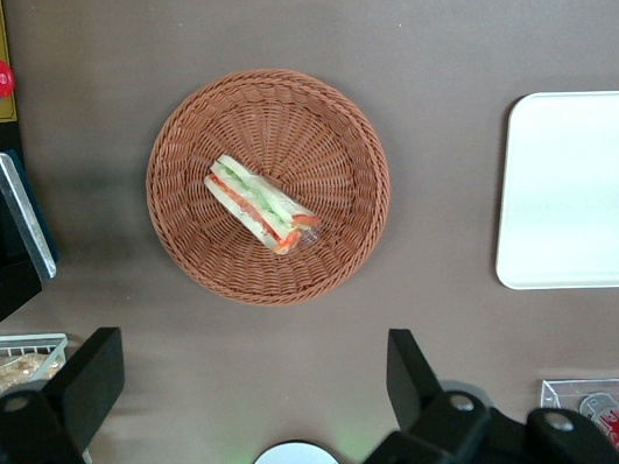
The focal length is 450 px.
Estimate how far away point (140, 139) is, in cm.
58.8
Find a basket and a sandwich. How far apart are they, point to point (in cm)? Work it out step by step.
Basket: pixel (195, 243), depth ≈ 59.2 cm
Sandwich: pixel (262, 203), depth ≈ 50.5 cm
Gap across the image ≈ 10.9 cm
Depth gap = 59.2 - 50.5 = 8.7 cm
Distance = √(gap across the image² + depth gap²) = √(10.9² + 8.7²) = 13.9 cm
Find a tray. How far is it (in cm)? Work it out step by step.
Location: (581, 191)
Opposite edges: (578, 92), (578, 287)
Apparent size = 287 - 92 = 195 px
Real size ≈ 26.7 cm
Distance = focal length × real size / apparent size = 450 × 26.7 / 195 = 61.6 cm
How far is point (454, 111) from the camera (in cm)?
57.2
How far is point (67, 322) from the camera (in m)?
0.655
